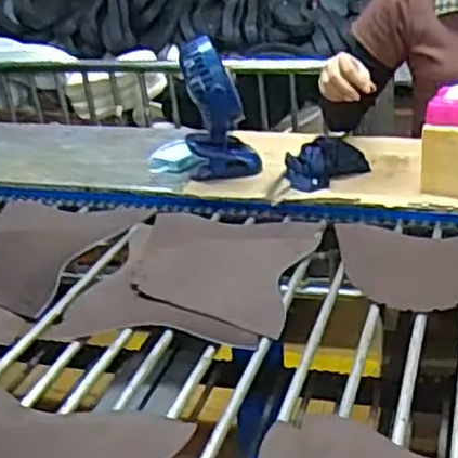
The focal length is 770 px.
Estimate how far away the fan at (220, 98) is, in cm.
123.6
